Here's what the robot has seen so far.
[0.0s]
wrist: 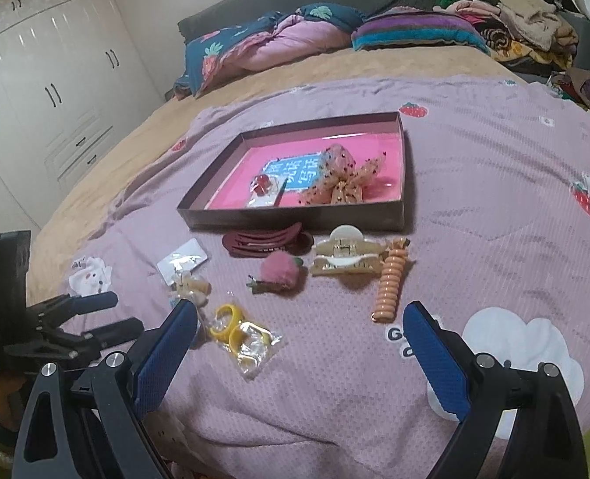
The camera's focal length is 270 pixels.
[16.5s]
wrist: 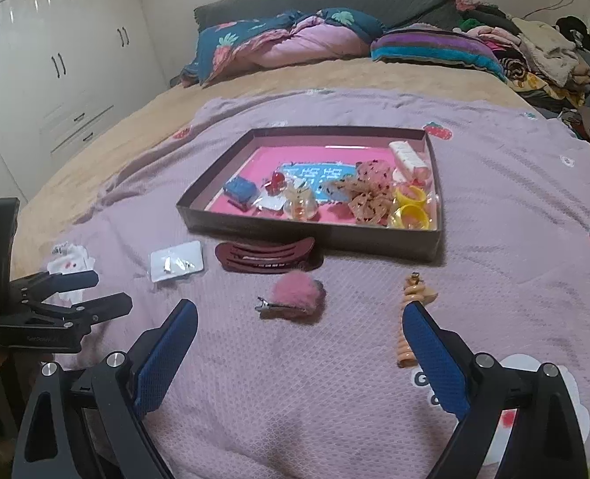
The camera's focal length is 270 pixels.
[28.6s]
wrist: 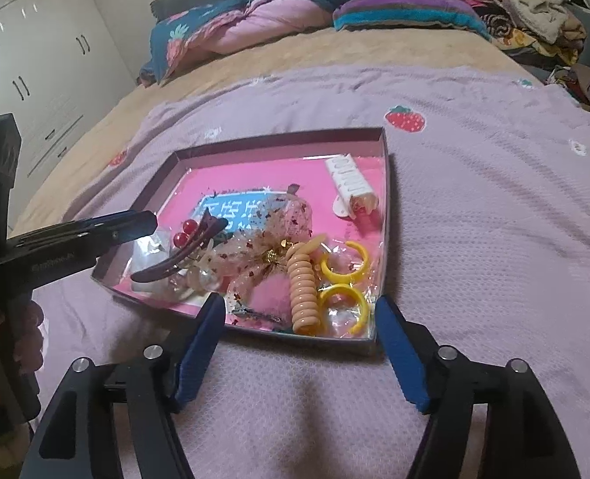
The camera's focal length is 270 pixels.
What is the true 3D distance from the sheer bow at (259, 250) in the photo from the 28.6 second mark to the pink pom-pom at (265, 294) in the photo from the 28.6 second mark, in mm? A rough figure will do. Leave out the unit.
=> 41
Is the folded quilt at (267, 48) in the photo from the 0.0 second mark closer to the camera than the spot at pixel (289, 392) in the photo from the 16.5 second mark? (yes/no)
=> No
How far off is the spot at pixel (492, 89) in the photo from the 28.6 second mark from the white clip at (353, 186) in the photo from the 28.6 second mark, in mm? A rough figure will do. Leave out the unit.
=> 388
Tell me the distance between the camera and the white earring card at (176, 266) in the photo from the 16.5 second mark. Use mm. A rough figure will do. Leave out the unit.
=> 278
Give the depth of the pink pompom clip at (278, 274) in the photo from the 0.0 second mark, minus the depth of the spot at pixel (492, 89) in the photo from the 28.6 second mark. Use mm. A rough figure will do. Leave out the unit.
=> -76
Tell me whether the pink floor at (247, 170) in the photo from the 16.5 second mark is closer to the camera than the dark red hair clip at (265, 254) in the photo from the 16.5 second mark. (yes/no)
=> No
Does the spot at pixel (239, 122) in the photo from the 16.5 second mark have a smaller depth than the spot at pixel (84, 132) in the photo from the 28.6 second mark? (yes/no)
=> Yes
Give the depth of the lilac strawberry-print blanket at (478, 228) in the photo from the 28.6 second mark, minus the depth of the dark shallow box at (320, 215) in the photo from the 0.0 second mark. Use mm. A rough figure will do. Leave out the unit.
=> -87
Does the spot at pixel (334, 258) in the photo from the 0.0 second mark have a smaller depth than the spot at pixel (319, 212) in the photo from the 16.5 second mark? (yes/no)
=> Yes
